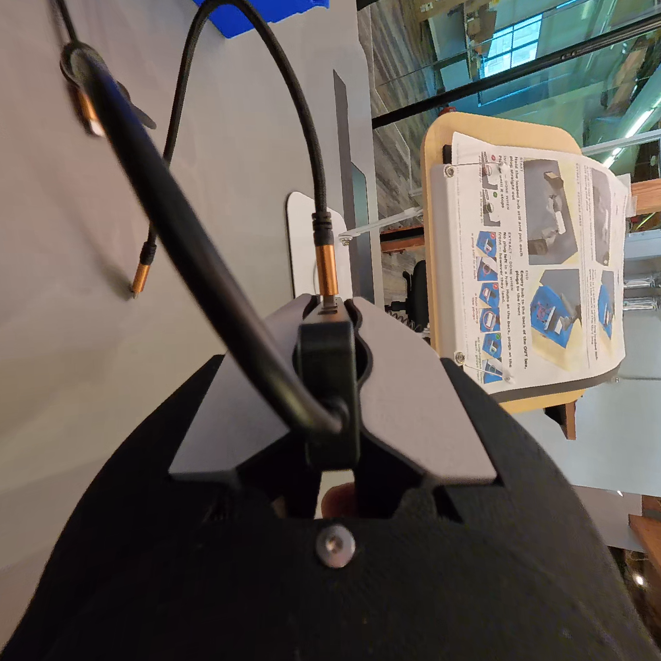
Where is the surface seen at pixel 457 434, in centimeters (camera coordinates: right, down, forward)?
(2.8, 2.3, 7.2)

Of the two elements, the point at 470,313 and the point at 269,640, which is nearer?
the point at 269,640

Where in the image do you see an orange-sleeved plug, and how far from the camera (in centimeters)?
[326, 269], 11.3 centimeters

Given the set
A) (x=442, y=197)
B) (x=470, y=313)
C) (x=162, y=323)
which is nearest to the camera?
(x=162, y=323)

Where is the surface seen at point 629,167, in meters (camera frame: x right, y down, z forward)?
(3.525, -1.923, 3.714)

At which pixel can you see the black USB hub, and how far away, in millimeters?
(325, 361), 66 millimeters

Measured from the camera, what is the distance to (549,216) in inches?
15.06

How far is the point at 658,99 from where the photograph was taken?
318.8 centimetres

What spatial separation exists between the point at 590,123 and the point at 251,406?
5.93m

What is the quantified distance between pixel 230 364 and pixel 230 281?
4.6 cm

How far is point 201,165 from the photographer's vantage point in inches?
10.51

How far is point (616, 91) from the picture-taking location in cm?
389.5

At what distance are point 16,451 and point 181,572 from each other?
0.573ft

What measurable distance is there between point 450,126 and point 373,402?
374mm

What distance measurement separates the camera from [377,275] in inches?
25.88

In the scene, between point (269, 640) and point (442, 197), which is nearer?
point (269, 640)

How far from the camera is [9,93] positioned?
161mm

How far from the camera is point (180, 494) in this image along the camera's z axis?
0.198 ft

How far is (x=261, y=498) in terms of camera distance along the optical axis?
59 mm
